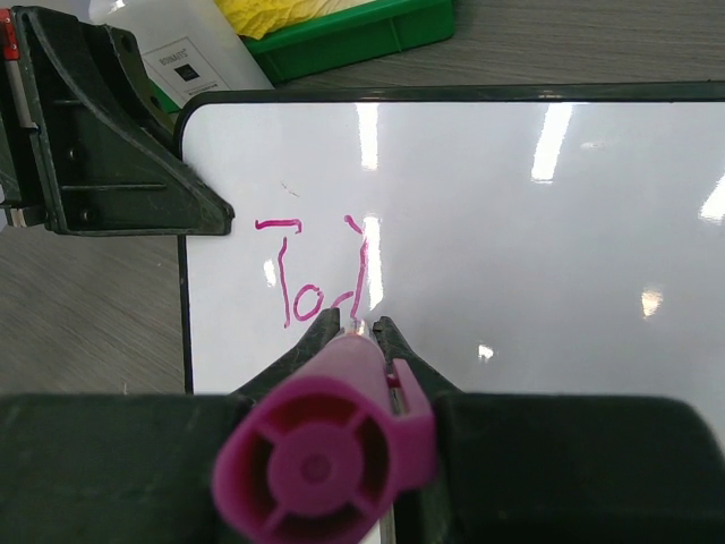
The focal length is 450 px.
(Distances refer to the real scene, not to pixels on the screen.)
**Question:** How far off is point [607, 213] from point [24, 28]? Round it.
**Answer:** roughly 10 in

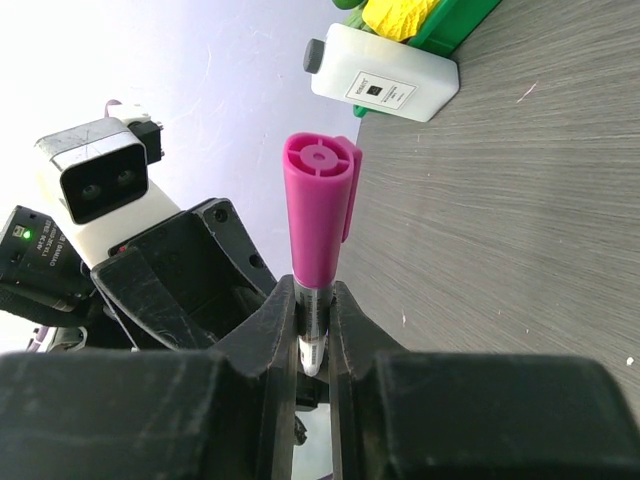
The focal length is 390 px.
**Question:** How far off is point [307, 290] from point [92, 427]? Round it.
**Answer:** roughly 3 in

